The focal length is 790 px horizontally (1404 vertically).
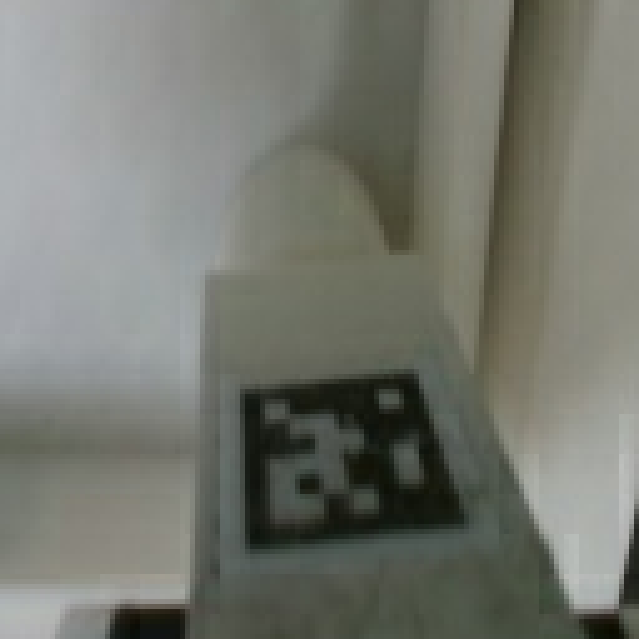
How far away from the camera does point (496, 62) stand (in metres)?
0.113

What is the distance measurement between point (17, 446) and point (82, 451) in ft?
0.038

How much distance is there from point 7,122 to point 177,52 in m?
0.029

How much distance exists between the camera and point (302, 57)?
0.434ft

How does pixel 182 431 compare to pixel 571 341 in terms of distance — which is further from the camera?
pixel 182 431

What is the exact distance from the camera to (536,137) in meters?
0.115

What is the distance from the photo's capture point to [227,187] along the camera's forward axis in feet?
0.446

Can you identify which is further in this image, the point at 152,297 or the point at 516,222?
the point at 152,297

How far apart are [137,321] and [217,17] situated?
3.4cm

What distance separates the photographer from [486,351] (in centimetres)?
12.4

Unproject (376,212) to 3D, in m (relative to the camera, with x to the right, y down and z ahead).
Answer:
(0.009, -0.010, 0.128)

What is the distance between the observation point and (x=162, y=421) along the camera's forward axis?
0.144 m

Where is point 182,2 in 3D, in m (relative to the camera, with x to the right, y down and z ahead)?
(-0.023, -0.030, 0.129)

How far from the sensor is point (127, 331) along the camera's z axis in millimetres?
140

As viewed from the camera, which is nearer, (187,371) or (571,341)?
(571,341)

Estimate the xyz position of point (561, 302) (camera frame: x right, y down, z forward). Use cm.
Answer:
(3.6, -0.2, 11.9)

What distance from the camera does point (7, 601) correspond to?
0.413 feet

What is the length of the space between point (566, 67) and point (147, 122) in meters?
0.068

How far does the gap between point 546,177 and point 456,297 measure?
0.017 meters

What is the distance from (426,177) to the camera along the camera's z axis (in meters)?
0.124
